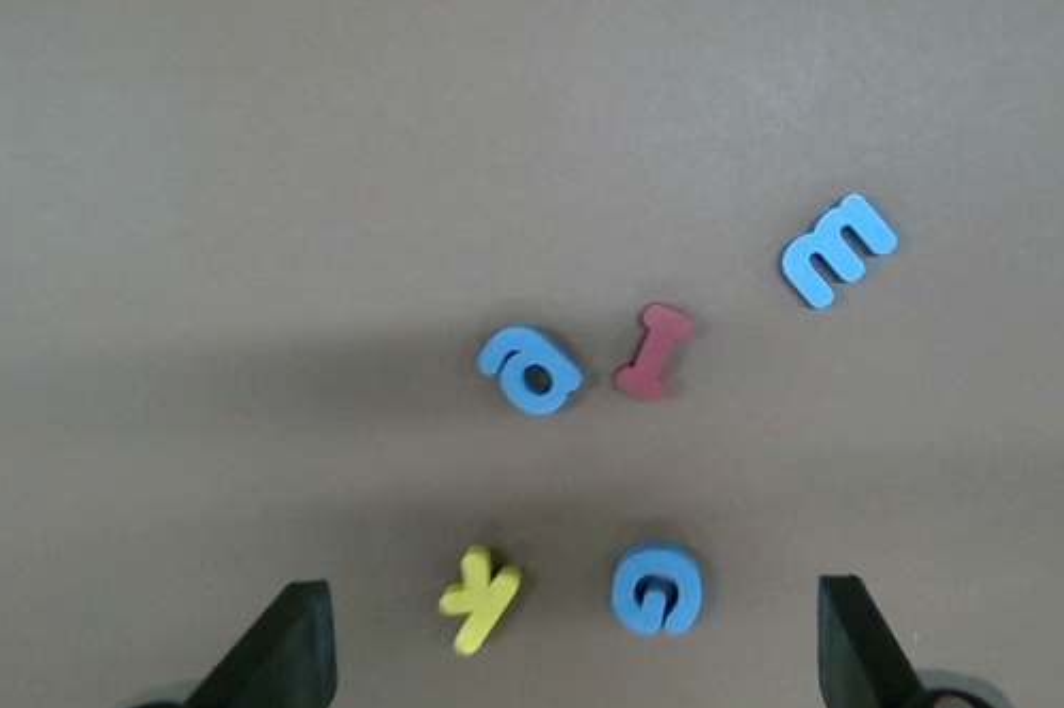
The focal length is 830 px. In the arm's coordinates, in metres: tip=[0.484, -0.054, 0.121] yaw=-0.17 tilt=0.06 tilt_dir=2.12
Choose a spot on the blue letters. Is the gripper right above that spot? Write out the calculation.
Blue letters: pixel (659, 589)
Going straight down, the gripper lands at: (611, 433)
Offset right in the picture ≈ 0.017 m
Offset up in the picture ≈ -0.056 m
Picture right, in the arm's axes = (cos(yaw), sin(yaw)) = (cos(-0.17), sin(-0.17)) = (0.986, -0.169)
Picture up, in the arm's axes = (-sin(yaw), cos(yaw)) = (0.169, 0.986)
Move = offset right × picture right + offset up × picture up = 0.017 × (0.986, -0.169) + (-0.056) × (0.169, 0.986) = (0.007, -0.058) m
Goal = tip + move = (0.484, -0.054) + (0.007, -0.058) = (0.491, -0.112) m
Length of the move = √(0.007² + (-0.058)²) = 0.058 m
Lined up (within 0.02 m)? 0.058 ≥ 0.02, so no
